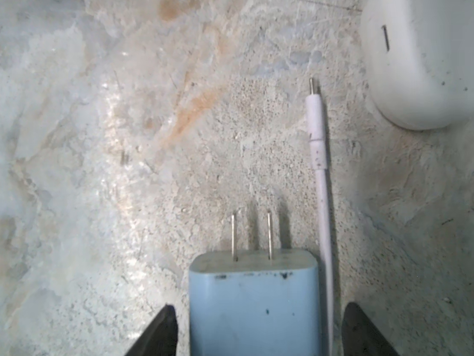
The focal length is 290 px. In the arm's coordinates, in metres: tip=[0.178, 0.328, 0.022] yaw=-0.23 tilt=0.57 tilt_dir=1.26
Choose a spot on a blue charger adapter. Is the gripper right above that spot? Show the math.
Blue charger adapter: pixel (253, 345)
Going straight down, the gripper lands at: (255, 320)
Offset right in the image ≈ -0.001 m
Offset up in the image ≈ -0.005 m
Image right, in the arm's axes = (cos(yaw), sin(yaw)) = (cos(-0.23), sin(-0.23)) = (0.974, -0.228)
Image up, in the arm's axes = (-sin(yaw), cos(yaw)) = (0.228, 0.974)
Move = offset right · image right + offset up · image up = -0.001 · (0.974, -0.228) + (-0.005) · (0.228, 0.974) = (-0.002, -0.005) m
Target = tip + move = (0.178, 0.328) + (-0.002, -0.005) = (0.176, 0.323) m
Distance to move = √((-0.002)² + (-0.005)²) = 0.005 m
Lined up (within 0.02 m)? 0.005 < 0.02, so yes
